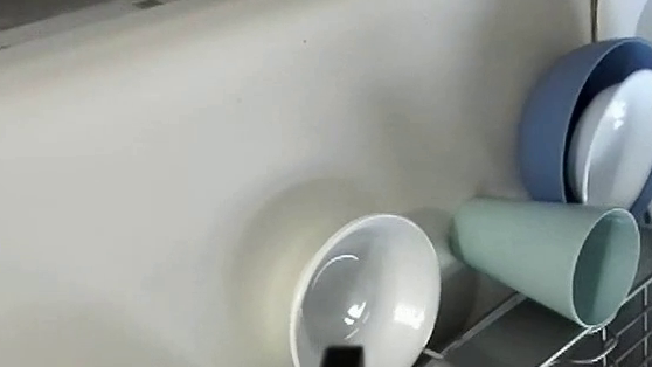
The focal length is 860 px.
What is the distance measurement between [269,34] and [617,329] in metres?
0.386

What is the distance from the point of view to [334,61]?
0.556 meters

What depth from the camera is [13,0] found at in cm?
85.2

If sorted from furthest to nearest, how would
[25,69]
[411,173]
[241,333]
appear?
[411,173] → [241,333] → [25,69]

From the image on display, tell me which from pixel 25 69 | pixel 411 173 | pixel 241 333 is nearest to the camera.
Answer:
pixel 25 69

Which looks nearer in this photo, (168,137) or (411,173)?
(168,137)

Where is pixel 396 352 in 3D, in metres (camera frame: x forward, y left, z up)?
(0.601, -0.050, -0.120)

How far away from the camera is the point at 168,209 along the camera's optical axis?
0.498 m

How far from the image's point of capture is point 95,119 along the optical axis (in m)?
0.462

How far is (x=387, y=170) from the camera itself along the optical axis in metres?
0.604

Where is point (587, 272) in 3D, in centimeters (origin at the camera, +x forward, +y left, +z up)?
(60.7, -19.1, -6.5)

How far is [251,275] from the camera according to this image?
1.782ft

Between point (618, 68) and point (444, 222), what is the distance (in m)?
0.183

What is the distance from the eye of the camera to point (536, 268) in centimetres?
58.6

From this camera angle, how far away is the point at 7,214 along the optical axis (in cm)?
44.1

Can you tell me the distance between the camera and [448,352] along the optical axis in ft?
1.976

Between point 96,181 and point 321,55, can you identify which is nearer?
point 96,181

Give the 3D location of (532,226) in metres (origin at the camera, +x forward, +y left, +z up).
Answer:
(0.592, -0.145, -0.030)

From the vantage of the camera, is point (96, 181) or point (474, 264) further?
point (474, 264)

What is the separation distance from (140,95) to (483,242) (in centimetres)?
27.8

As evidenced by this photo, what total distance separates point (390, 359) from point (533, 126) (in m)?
0.213

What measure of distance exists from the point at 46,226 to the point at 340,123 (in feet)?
0.649

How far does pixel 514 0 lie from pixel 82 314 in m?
0.388
